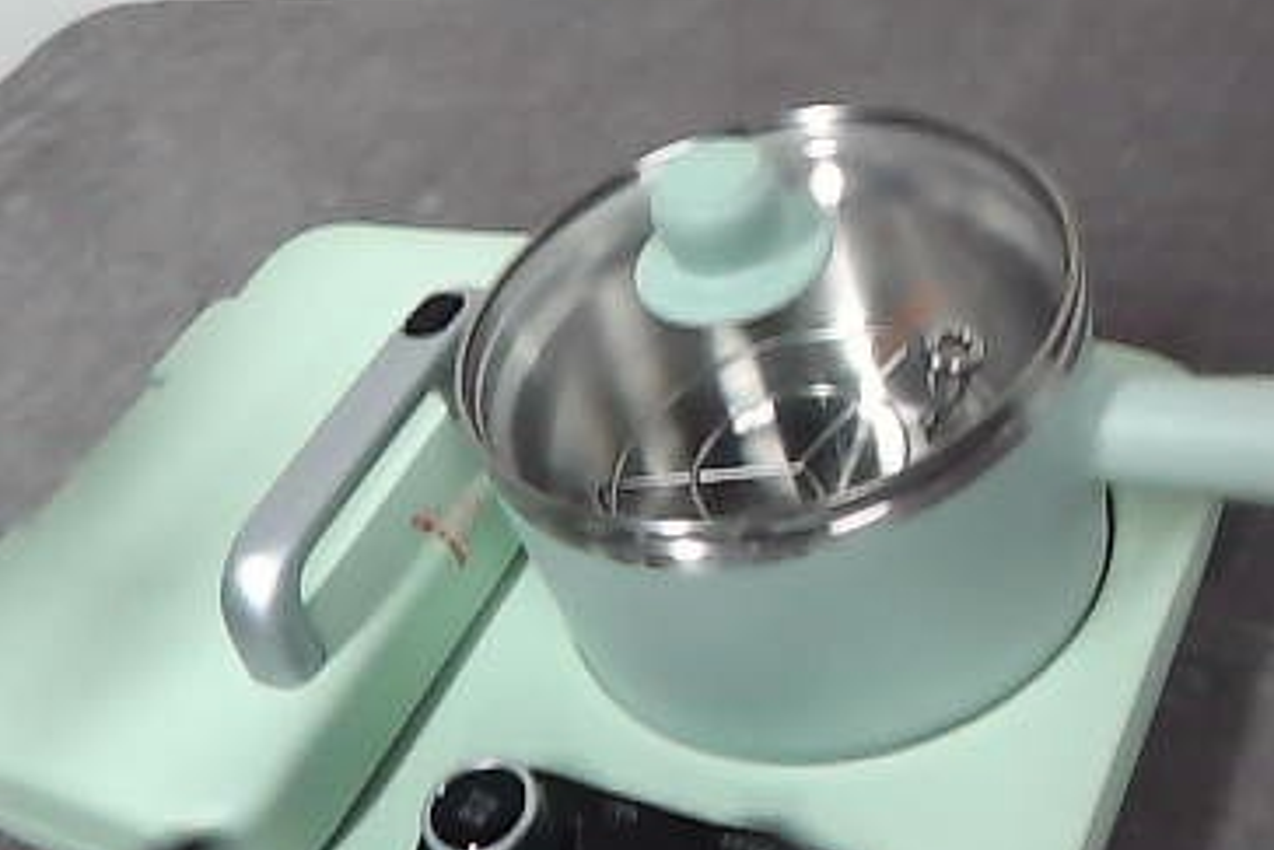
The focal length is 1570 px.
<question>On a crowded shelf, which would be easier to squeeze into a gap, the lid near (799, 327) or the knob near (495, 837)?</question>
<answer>the knob</answer>
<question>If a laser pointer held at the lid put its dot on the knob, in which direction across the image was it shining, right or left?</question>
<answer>left</answer>
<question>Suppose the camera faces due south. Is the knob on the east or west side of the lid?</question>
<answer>east</answer>
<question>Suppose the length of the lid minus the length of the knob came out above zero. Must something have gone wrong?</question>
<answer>no</answer>
